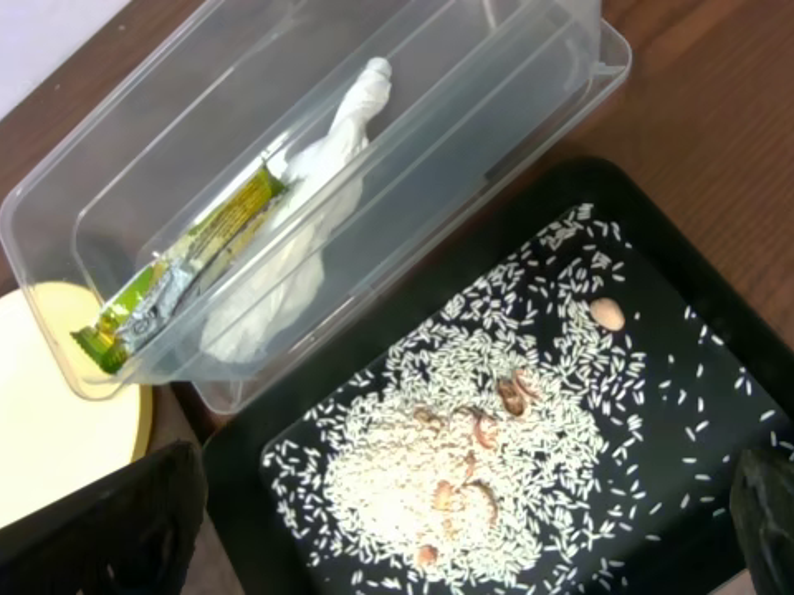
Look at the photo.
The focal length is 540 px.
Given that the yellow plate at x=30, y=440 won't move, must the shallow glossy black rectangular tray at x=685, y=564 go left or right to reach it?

left

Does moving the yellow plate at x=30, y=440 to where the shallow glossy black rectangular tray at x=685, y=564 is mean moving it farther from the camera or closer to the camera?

closer

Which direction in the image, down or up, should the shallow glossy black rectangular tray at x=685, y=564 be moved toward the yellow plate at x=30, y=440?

up

